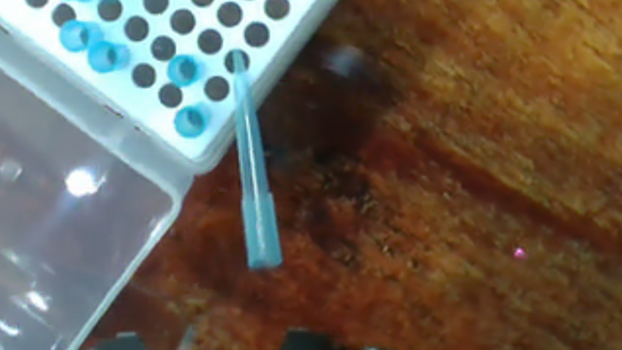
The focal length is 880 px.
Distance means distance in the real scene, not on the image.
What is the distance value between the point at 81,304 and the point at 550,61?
0.20m

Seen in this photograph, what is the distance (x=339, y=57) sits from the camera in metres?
0.33

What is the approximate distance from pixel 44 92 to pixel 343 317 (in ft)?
0.47

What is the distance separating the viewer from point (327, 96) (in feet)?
1.09

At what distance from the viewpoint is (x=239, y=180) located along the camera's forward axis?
0.34 meters

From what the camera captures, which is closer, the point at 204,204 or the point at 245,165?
the point at 245,165

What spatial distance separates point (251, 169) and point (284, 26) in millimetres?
46

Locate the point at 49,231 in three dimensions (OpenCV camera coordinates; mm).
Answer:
(-101, 22, 336)

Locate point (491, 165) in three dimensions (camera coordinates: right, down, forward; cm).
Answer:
(6.7, -0.4, 33.6)

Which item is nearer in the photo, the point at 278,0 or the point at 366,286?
the point at 278,0

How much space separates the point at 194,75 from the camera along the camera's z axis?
27.0 centimetres

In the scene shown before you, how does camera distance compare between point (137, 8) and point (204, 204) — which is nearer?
point (137, 8)

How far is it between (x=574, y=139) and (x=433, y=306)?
0.08 meters

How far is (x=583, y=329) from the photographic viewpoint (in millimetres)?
347

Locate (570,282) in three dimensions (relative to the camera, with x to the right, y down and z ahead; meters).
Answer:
(0.095, 0.039, 0.344)

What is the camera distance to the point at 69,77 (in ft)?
0.92

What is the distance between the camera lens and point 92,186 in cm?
33.4

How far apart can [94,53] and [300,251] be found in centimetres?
12.4

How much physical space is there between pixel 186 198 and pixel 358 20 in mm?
94

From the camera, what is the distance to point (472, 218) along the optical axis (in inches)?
13.36

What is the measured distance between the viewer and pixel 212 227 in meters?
0.34
